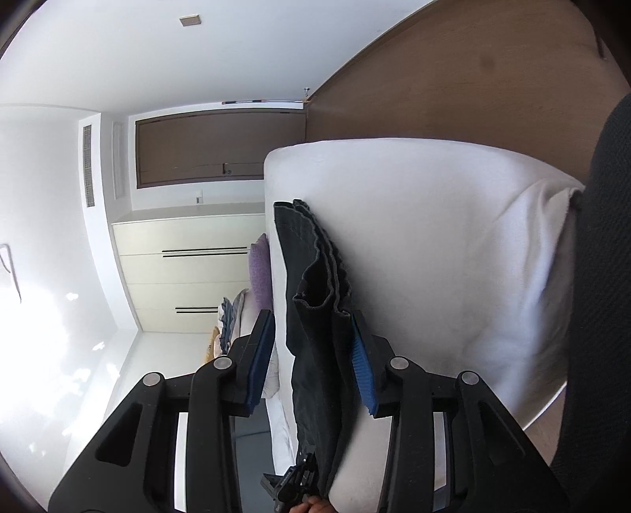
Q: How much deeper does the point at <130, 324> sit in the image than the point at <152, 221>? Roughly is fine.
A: Close to 0.4 m.
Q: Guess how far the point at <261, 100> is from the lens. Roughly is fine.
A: Depth: 2.5 m.
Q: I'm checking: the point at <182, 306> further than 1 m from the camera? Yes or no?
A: Yes
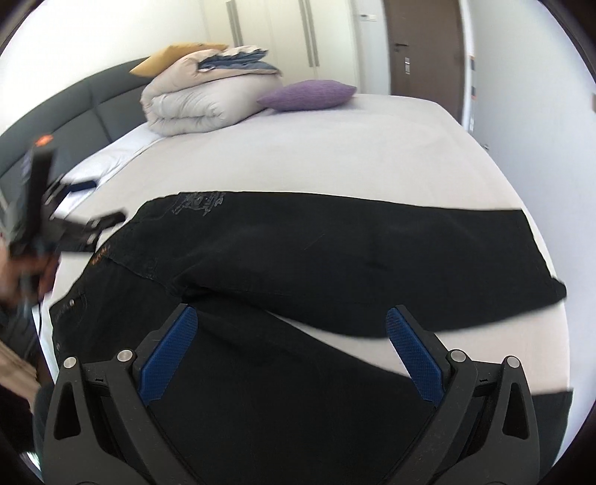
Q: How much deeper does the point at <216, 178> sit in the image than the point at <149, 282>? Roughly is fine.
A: Close to 0.2 m.
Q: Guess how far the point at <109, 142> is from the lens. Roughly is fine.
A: Depth: 1.2 m.
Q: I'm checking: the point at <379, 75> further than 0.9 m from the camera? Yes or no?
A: Yes
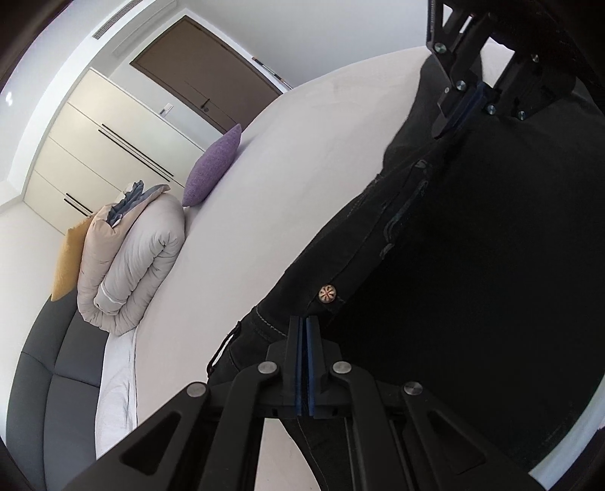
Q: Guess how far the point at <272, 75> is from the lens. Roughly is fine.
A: Depth: 2.3 m.
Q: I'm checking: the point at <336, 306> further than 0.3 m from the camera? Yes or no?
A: No
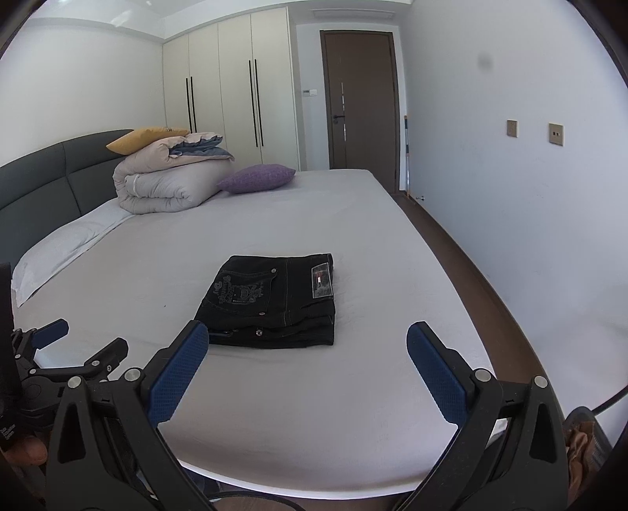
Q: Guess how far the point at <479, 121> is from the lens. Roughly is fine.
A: Depth: 1.1 m.
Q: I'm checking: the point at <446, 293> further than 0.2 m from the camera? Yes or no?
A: Yes
